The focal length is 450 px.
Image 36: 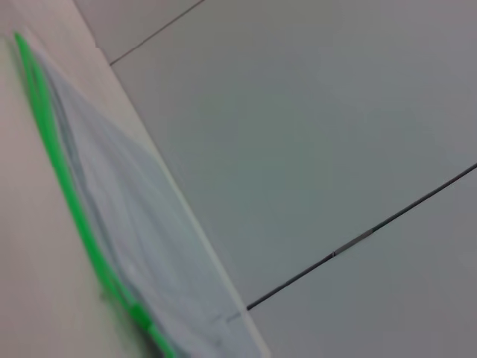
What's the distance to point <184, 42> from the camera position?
~59.9 centimeters.

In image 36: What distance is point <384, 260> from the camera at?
~47.4 centimeters.

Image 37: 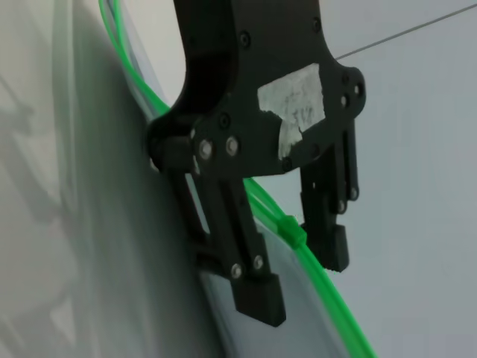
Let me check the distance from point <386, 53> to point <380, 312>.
~28.1 centimeters.

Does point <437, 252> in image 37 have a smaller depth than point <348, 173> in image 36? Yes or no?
Yes.

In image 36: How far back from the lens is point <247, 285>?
~49.1 centimeters.

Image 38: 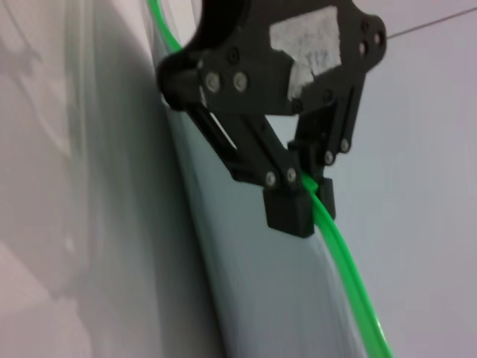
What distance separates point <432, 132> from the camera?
~46.6 centimeters.

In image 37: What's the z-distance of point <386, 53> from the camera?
~50.8 centimeters.

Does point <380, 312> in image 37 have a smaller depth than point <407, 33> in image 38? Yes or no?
Yes.

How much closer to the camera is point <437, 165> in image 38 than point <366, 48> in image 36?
9.4 centimeters.

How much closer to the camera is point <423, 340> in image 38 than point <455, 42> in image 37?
8.3 centimeters.

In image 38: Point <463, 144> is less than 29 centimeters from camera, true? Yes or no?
No.

